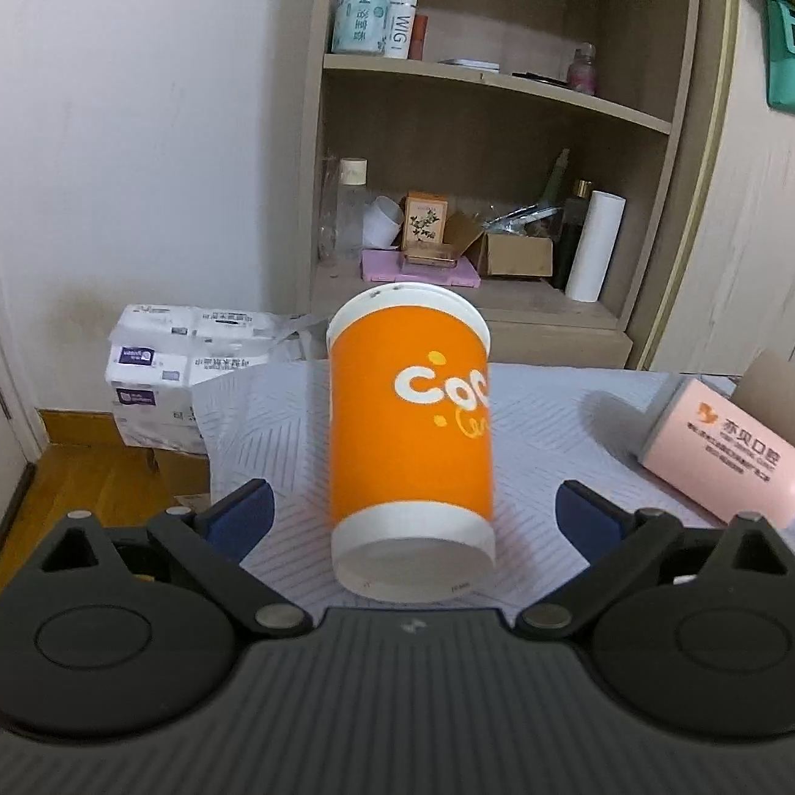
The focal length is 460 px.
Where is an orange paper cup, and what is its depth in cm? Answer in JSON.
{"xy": [410, 393], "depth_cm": 18.3}
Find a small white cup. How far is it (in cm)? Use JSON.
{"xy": [382, 216], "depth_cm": 72.5}
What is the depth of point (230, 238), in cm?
85.8
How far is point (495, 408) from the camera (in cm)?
29.6
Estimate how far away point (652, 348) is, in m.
0.633
